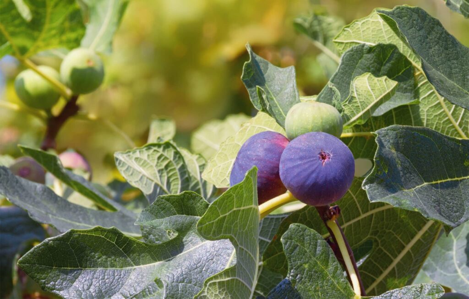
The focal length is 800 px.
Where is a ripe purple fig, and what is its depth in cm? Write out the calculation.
Location: (317, 168)
Edge pixels: (284, 152), (350, 184)
Size in pixels = √((350 − 284)² + (184 − 152)²) = 73 px
Real size ≈ 4.6 cm
Depth = focal length × real size / size in pixels = 800 × 4.6 / 73 = 50.4 cm
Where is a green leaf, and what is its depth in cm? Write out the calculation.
Location: (369, 239)
Edge pixels: (276, 232), (431, 245)
Size in pixels = √((431 − 276)² + (245 − 232)²) = 156 px
Real size ≈ 11.4 cm
Depth = focal length × real size / size in pixels = 800 × 11.4 / 156 = 58.5 cm
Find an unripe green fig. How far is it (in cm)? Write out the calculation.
Location: (313, 119)
Edge pixels: (285, 120), (341, 118)
Size in pixels = √((341 − 285)² + (120 − 118)²) = 56 px
Real size ≈ 3.7 cm
Depth = focal length × real size / size in pixels = 800 × 3.7 / 56 = 52.9 cm
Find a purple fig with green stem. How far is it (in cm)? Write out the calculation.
Location: (264, 162)
Edge pixels: (259, 203), (264, 132)
Size in pixels = √((264 − 259)² + (203 − 132)²) = 71 px
Real size ≈ 4.8 cm
Depth = focal length × real size / size in pixels = 800 × 4.8 / 71 = 54.1 cm
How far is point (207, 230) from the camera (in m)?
0.47
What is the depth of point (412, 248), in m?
0.58
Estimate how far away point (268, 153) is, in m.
0.52
